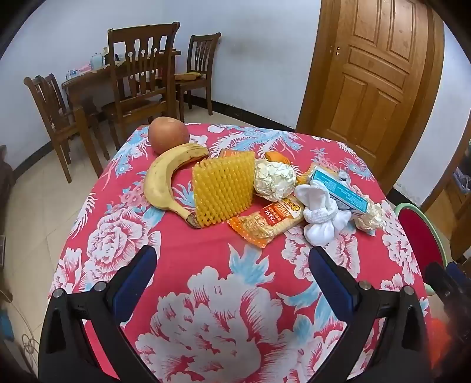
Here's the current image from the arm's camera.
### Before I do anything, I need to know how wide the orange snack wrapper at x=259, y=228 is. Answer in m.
The orange snack wrapper at x=259, y=228: about 0.038 meters.

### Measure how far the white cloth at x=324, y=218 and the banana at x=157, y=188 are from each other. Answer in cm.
Approximately 20.7 centimeters.

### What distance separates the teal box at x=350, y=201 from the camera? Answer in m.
0.197 meters or so.

